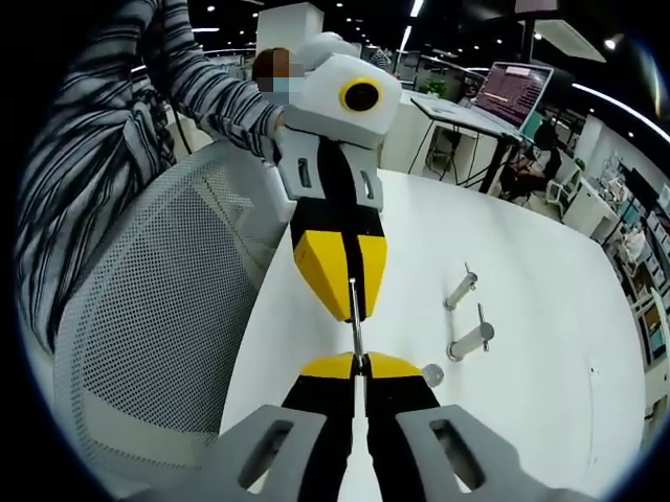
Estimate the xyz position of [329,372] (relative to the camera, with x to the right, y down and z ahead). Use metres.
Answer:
(-0.008, 0.051, 0.087)

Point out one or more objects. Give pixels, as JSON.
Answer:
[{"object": "mesh chair", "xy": [157, 345]}, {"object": "thin cotter pin", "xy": [357, 326]}]

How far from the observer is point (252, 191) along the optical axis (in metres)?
0.29

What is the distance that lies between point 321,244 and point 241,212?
221 millimetres

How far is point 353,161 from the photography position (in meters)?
0.15

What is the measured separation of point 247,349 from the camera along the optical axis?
0.666 feet

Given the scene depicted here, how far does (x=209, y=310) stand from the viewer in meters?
0.22

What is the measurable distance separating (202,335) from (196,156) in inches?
8.43

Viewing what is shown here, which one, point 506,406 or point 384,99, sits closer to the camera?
point 384,99

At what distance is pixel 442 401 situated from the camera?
182 mm

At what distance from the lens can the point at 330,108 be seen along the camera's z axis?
0.401 ft

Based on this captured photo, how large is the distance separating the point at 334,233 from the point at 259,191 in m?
0.24

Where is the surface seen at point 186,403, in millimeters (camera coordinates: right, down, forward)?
(-171, 156, 147)

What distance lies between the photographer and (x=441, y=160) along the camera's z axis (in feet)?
7.53

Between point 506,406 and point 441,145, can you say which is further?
point 441,145

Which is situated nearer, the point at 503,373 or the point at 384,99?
the point at 384,99

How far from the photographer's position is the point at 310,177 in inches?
4.96

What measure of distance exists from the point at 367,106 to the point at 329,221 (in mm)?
84
